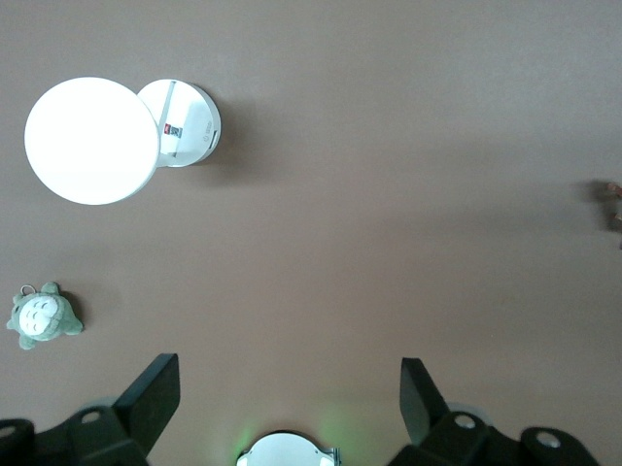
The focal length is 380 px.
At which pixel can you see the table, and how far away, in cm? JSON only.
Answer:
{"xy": [290, 389], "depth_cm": 68.5}

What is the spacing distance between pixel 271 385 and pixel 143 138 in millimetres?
501

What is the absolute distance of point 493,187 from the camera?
1.836 ft

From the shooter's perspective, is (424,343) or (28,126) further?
(424,343)

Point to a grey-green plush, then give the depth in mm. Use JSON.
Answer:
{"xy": [41, 317], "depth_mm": 593}

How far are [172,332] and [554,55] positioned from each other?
72.2 cm

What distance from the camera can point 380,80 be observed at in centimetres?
52.1

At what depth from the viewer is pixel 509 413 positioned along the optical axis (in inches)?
26.83

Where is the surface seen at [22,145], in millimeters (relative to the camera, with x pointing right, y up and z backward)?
(-445, 141, -570)

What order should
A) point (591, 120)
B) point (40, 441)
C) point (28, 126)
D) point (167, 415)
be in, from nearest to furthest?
point (40, 441) < point (167, 415) < point (28, 126) < point (591, 120)

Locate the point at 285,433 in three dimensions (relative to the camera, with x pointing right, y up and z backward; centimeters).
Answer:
(-5.5, -37.3, -71.2)

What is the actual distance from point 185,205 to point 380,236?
0.309 m

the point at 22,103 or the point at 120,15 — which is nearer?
the point at 120,15

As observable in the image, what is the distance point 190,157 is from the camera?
0.527m

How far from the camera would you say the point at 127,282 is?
2.079ft

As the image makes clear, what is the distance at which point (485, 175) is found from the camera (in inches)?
21.82

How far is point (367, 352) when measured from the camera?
25.76 inches

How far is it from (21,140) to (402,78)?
574mm

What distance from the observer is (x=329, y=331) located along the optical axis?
64.4 cm
